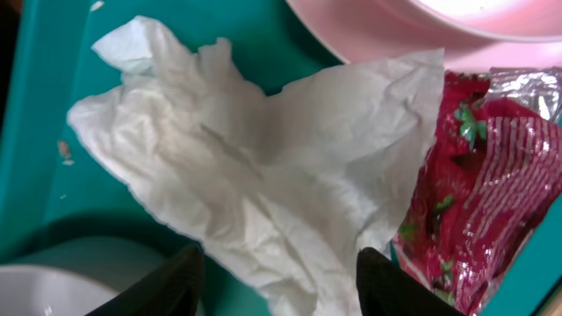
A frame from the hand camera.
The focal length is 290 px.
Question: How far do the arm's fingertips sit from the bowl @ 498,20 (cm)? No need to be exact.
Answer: 12

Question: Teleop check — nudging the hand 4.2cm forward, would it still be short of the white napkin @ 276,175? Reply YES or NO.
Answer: NO

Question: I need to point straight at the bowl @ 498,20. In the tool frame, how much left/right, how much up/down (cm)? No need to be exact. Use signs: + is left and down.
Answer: [-8, -7]

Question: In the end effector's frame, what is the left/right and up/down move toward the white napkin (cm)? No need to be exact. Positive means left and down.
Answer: [0, -2]

